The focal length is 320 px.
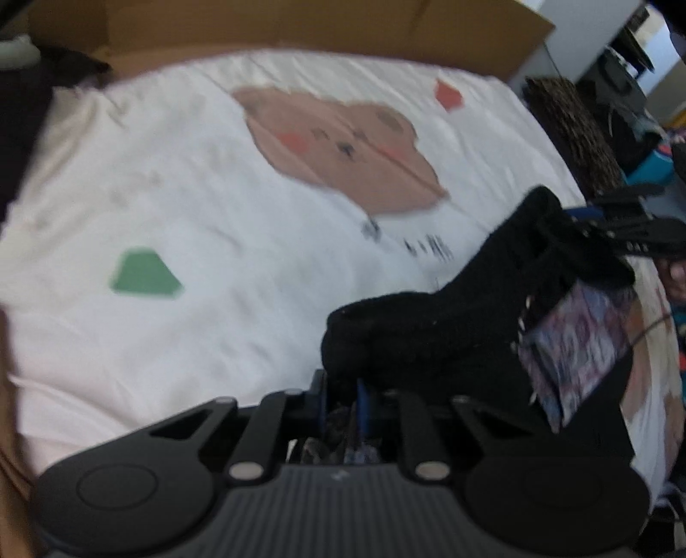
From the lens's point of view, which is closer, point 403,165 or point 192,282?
point 192,282

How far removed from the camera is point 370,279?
225 mm

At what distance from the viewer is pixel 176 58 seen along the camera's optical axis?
0.251m

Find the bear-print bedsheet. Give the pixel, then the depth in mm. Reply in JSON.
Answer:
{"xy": [214, 223], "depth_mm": 208}

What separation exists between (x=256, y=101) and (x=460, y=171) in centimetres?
21.7

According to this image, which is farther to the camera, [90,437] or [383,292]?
[383,292]

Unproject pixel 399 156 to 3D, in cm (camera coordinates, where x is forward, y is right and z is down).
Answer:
(28.2, 5.4, -14.2)

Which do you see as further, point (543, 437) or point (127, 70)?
point (127, 70)

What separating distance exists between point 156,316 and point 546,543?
0.689 feet

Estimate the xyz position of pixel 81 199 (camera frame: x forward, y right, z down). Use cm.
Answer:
(18.2, -20.9, -8.4)

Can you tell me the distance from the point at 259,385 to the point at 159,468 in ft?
0.420

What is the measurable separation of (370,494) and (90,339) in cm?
19.9

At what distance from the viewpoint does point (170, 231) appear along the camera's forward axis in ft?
0.643

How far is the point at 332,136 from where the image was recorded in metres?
0.266

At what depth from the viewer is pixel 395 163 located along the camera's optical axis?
27.6 centimetres

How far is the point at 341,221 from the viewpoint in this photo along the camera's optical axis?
235 millimetres

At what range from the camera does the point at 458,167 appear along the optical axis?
0.996 ft

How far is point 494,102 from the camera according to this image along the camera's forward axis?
412 millimetres
